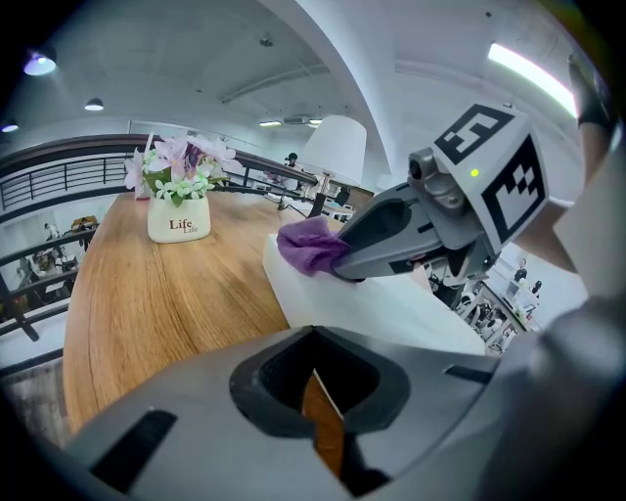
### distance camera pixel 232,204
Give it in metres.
Maybe 0.524 metres.

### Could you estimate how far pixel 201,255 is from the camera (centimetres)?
Looks like 21.5 centimetres.

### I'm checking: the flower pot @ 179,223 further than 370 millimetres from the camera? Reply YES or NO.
NO

